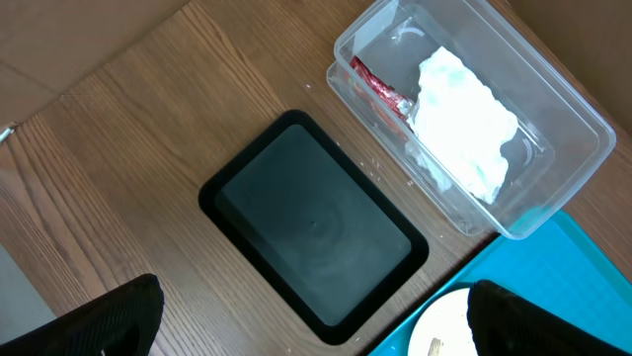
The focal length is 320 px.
Weighing pixel 150,305 against pixel 488,244 for camera distance, the nearer is pixel 150,305.
The actual distance between pixel 39,129 and pixel 488,244 is close to 66 cm.
In camera coordinates, pixel 301,340 has a depth of 43 cm.
